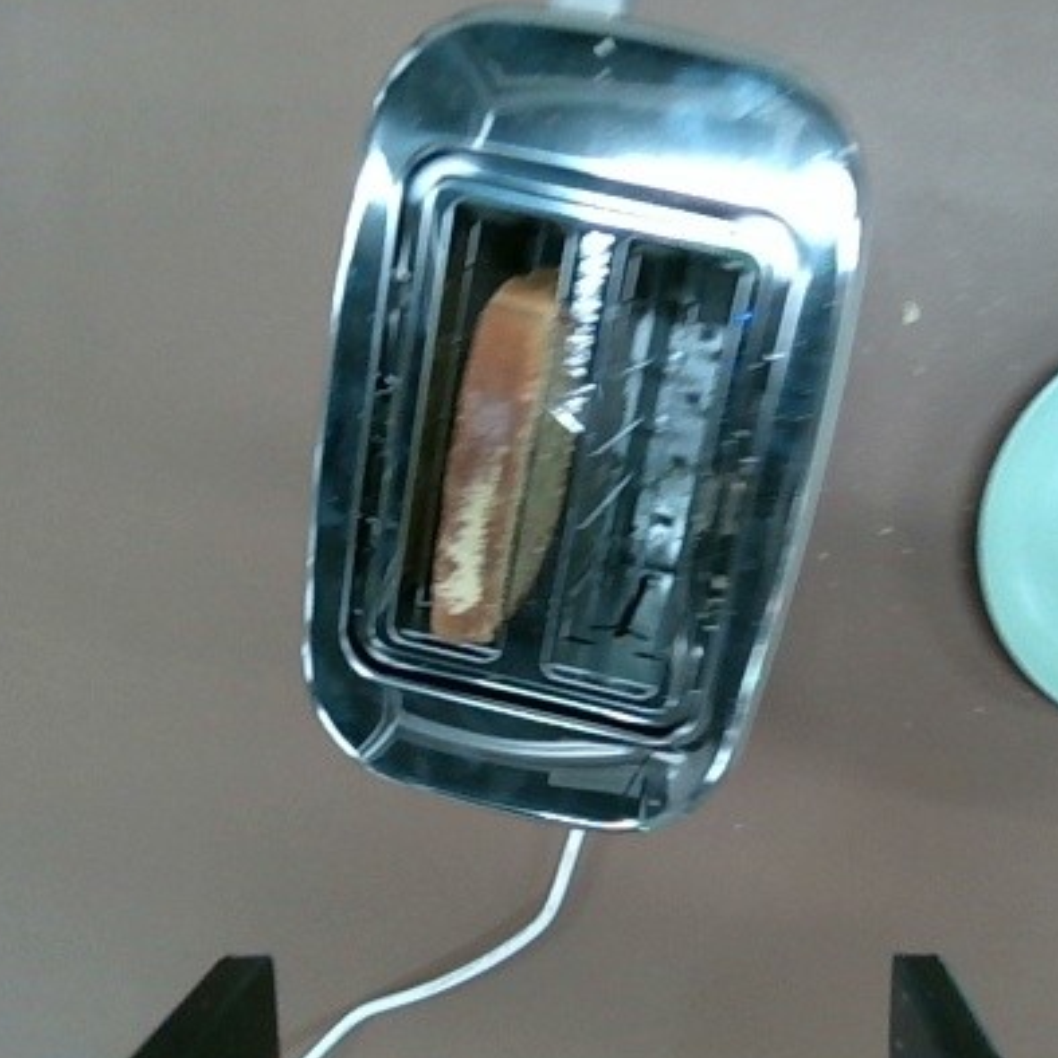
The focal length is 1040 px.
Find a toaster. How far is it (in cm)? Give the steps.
Position in the image: (388, 334)
Endpoints: (314, 508), (799, 565)
Apparent span = √((799 - 314)² + (565 - 508)²) = 488 px
Physical span ≈ 15.5 cm
Distance from the camera = focal length · physical span / apparent span = 1040 · 15.5 / 488 = 33.0 cm
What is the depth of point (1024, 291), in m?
0.46
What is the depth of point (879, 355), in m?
0.48
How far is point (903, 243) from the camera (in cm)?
46.4
